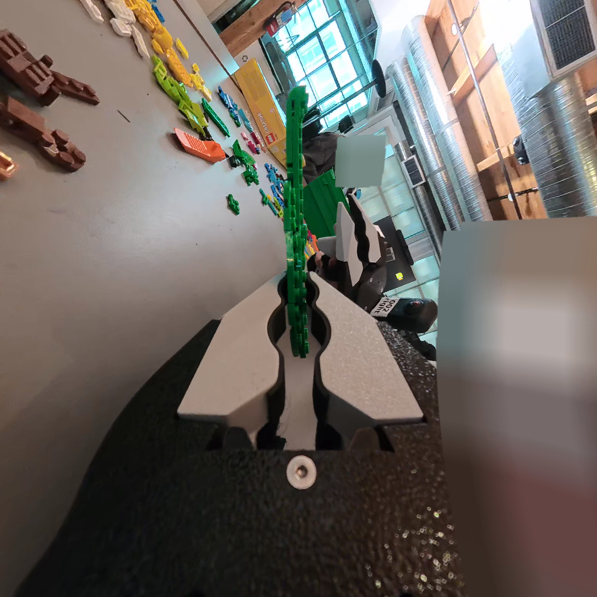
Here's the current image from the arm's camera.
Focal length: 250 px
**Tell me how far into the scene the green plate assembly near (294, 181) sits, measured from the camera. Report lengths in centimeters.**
13.3

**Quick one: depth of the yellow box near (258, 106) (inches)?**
23.9

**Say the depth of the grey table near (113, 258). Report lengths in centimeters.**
10.8

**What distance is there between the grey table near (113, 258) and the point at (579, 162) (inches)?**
128.1

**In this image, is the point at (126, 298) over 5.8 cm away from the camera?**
yes

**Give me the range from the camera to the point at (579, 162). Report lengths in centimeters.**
204.3

